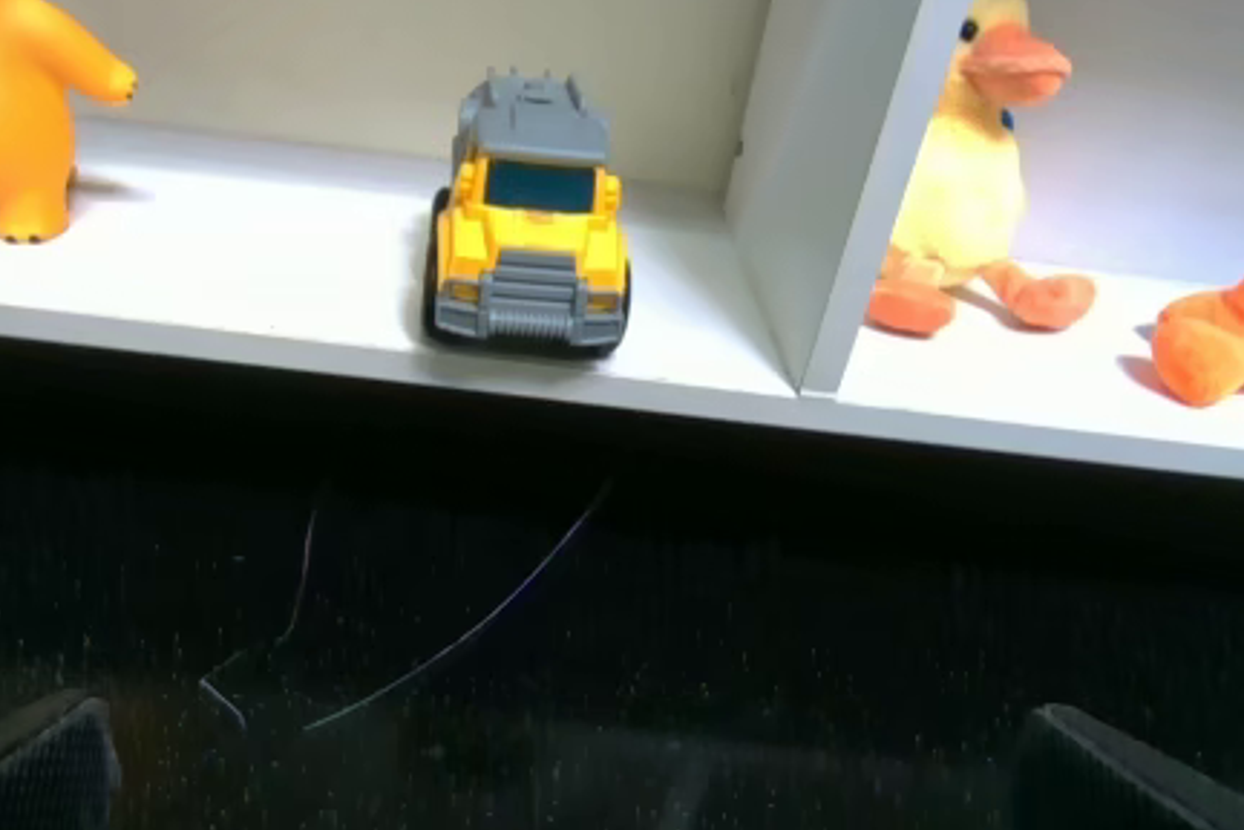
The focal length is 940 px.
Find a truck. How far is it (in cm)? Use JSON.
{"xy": [528, 272], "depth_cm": 26.4}
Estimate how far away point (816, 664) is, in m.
0.33
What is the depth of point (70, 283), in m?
0.31
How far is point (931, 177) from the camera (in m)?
0.34
